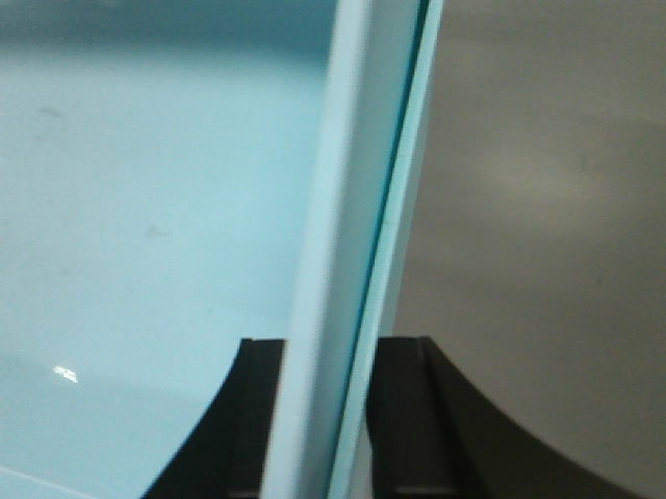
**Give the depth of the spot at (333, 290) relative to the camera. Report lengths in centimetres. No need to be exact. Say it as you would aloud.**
nine centimetres

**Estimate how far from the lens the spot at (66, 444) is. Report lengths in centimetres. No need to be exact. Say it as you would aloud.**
twenty centimetres

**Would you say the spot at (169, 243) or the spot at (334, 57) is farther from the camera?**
the spot at (169, 243)

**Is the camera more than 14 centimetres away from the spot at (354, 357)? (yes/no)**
no

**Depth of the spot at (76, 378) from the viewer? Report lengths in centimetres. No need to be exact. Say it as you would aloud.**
twenty-one centimetres

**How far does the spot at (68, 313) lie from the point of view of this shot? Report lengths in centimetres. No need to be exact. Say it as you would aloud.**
twenty-one centimetres

